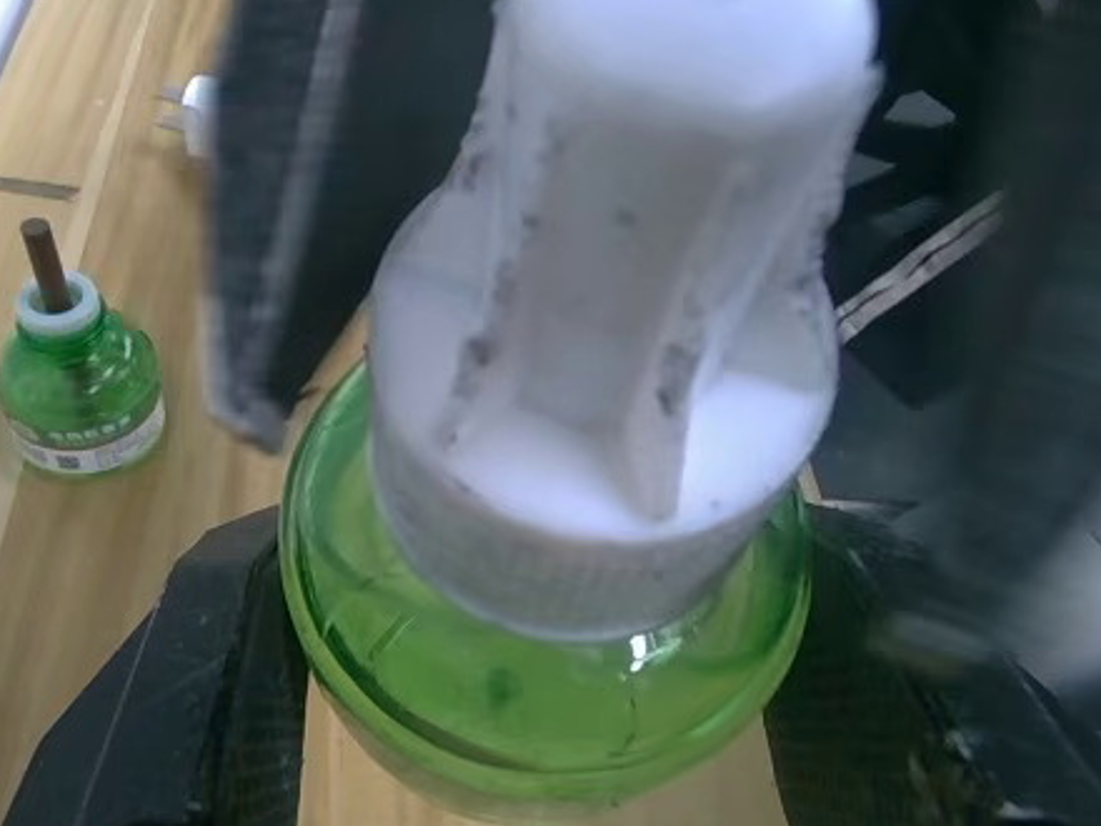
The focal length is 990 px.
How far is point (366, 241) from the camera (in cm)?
6.5
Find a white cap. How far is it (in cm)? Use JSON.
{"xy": [606, 344], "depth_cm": 5.2}
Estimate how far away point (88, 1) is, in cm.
46.0
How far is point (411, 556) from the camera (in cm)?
6.7
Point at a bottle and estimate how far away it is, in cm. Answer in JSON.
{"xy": [78, 369], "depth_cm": 27.0}
